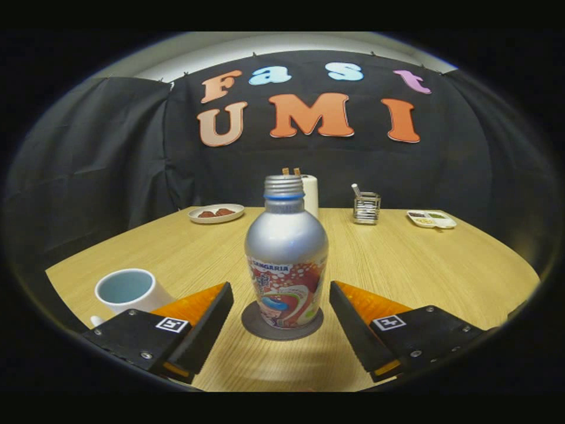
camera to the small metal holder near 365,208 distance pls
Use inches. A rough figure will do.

21 inches

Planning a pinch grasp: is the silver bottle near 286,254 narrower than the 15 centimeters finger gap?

yes

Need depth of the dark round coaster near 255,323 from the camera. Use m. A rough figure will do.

0.21 meters

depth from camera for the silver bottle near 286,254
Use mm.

142 millimeters

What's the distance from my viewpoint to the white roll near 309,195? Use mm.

548 millimeters

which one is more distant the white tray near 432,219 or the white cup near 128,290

the white tray

